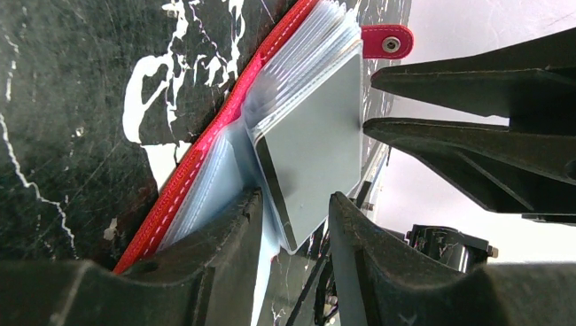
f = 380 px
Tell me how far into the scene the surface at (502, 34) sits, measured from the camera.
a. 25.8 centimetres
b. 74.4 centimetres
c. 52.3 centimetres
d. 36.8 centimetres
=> c
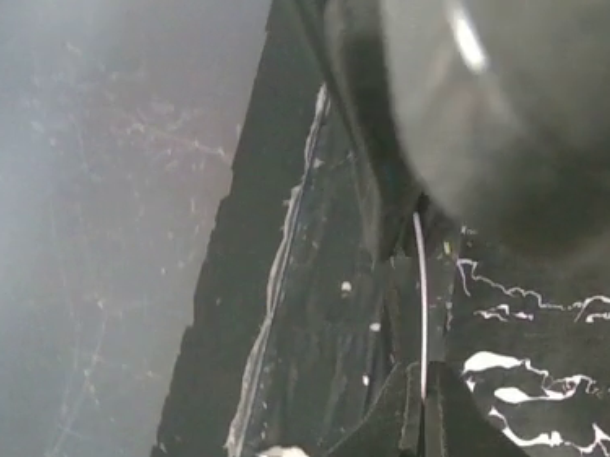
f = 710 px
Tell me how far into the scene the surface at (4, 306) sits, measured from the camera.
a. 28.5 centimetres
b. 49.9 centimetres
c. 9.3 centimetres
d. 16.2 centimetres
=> b
